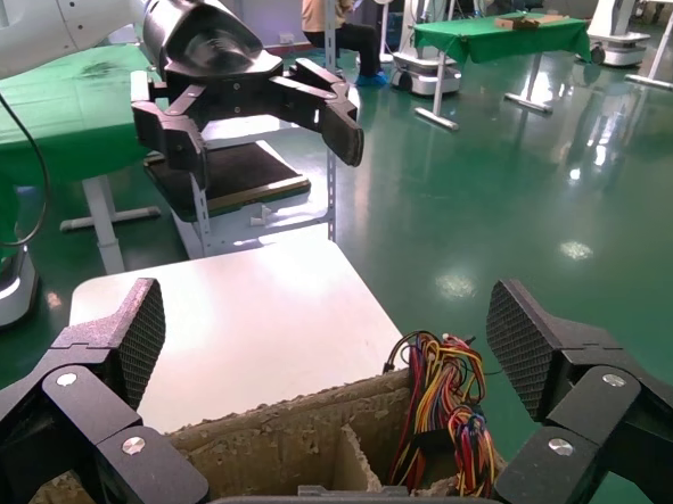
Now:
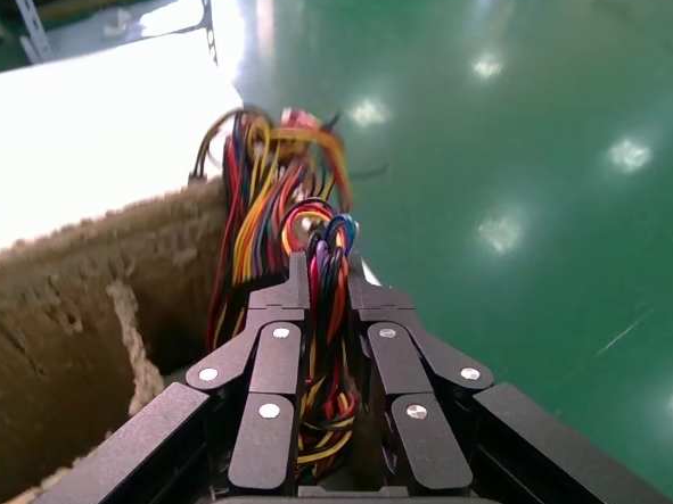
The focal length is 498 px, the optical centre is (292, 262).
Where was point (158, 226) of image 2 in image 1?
[372, 395]
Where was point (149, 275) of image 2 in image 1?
[360, 423]
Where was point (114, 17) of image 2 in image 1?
[258, 210]
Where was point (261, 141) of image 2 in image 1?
[433, 351]
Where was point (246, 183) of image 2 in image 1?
[424, 375]
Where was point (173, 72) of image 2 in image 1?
[319, 266]
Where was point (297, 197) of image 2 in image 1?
[454, 386]
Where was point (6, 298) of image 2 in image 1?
[289, 427]
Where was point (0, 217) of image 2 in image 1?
[196, 367]
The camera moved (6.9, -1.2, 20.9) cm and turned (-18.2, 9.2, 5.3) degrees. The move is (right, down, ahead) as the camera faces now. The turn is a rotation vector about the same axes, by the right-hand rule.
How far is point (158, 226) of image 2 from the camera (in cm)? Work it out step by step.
Same point in image 1: (372, 395)
Lens distortion: small
With the camera's turn undone = (372, 395) rotated by (18.2, -9.2, -5.3) degrees = (294, 229)
Disparity in x = 294 - 158 = 136 px
Pixels from centre = 294 - 292 = 2 px
Depth = (focal length * move right - pixels from centre * move ahead) / disparity = (498 * 6.9 - 2 * 20.9) / 136 = (3436.2 - 41.8) / 136 = 3394.4 / 136 = 25.0 cm
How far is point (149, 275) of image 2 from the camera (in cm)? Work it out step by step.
Same point in image 1: (360, 423)
Lens distortion: small
With the camera's turn undone = (360, 423) rotated by (18.2, -9.2, -5.3) degrees = (284, 256)
Disparity in x = 284 - 149 = 135 px
Pixels from centre = 284 - 292 = -8 px
Depth = (focal length * move right - pixels from centre * move ahead) / disparity = (498 * 6.9 - (-8) * 20.9) / 135 = (3436.2 - (-167.2)) / 135 = 3603.4 / 135 = 26.7 cm
